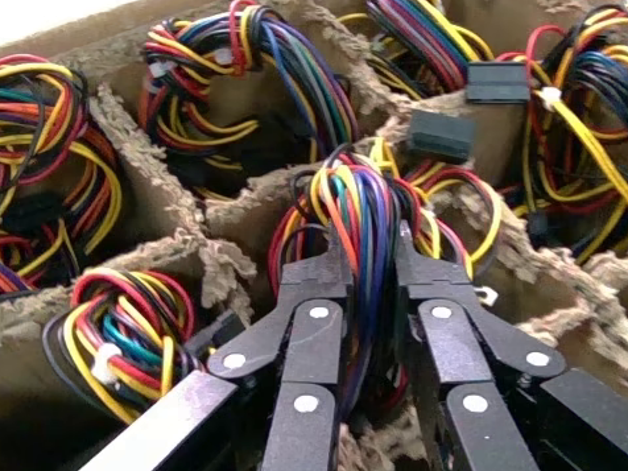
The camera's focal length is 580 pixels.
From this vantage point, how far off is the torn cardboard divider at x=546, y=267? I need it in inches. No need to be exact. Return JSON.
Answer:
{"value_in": 7}
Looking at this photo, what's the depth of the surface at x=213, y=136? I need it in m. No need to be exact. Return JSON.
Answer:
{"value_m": 0.24}
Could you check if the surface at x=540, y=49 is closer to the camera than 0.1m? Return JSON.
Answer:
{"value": false}
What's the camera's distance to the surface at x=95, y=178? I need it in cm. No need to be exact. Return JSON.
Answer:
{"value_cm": 22}
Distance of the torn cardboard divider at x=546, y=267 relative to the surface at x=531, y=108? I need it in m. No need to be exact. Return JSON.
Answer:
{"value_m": 0.07}
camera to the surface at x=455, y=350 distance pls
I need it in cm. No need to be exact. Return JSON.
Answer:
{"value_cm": 10}
